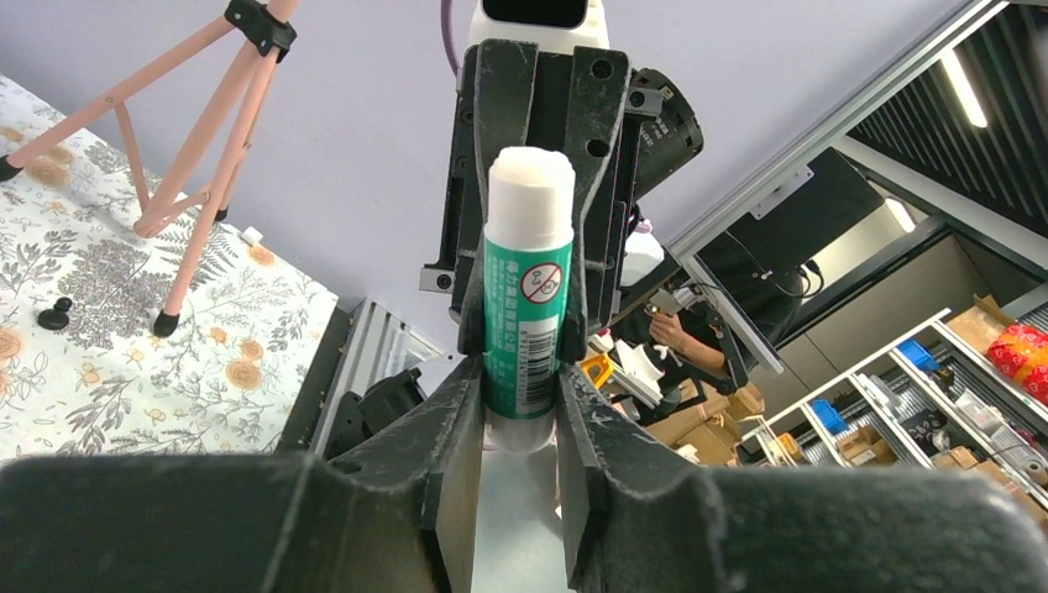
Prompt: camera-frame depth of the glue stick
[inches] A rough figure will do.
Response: 4

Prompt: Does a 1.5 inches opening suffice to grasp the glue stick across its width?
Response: Yes.

